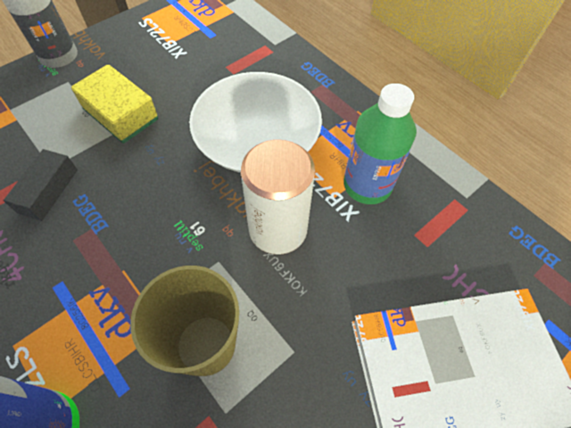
What is the true 3D distance from the sponge near <115, 103> to the can near <277, 194>? Round it.
28 centimetres
Of the two, the cup near <186, 321> and the sponge near <115, 103>, which one is farther back?
the sponge
Camera distance of the bowl near <252, 116>? Round it.
55 centimetres
So how far away from us is the can near <277, 194> in this picture? Round it.
35 centimetres
Find the difference in distance from the camera, pixel <545, 194> versus pixel <44, 20>. Round it.
96 centimetres
Between pixel <260, 131> and pixel <295, 221>, which is at greater depth?
pixel <260, 131>
